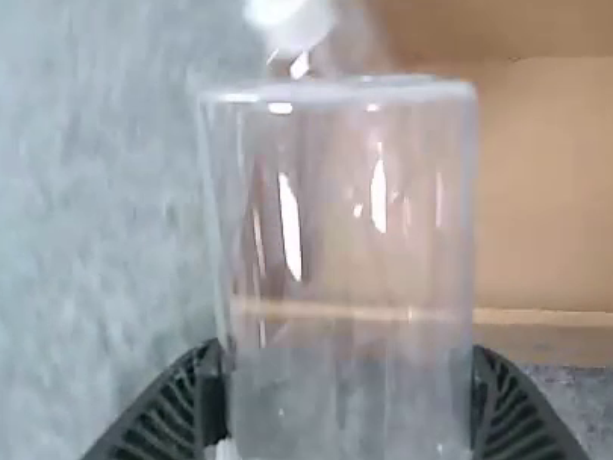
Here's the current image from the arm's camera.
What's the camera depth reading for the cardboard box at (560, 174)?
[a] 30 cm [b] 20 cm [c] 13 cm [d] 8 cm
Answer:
a
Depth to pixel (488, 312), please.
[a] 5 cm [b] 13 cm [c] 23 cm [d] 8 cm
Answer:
c
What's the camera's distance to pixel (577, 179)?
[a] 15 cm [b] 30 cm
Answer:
b
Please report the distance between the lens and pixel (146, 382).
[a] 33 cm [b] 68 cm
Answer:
a
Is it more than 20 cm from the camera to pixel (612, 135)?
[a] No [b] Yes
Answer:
b
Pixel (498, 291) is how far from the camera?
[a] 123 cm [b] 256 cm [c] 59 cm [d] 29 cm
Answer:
d
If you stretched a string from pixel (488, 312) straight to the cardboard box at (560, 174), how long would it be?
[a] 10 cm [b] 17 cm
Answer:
a
